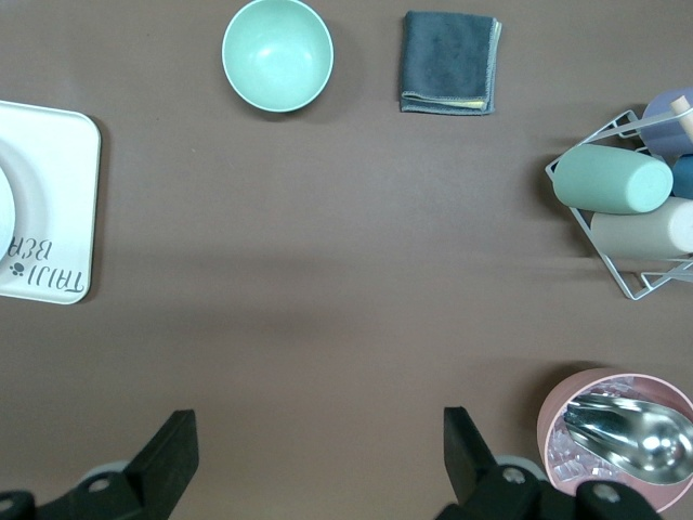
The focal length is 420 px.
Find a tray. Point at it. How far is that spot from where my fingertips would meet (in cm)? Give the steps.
Where the fingertips would meet: at (321, 414), depth ≈ 16.4 cm
Tray: at (49, 145), depth ≈ 56.7 cm
Forward = object depth - fingertip depth = 56.7 - 16.4 = 40.3 cm
Right of the fingertips ≈ -39.9 cm
Down from the fingertips ≈ -21.8 cm
Distance = √(forward² + right² + down²) = √(40.3² + (-39.9)² + (-21.8)²) = 60.8 cm
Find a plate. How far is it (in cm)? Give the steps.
Pixel: (5, 192)
Edge pixels: (7, 179), (7, 250)
Size in the image = 250 - 179 = 71 px
True size ≈ 9.9 cm
Distance = focal length · true size / size in the image = 420 · 9.9 / 71 = 58.6 cm
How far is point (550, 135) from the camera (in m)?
0.560
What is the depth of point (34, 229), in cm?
58.1
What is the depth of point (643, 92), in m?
0.552
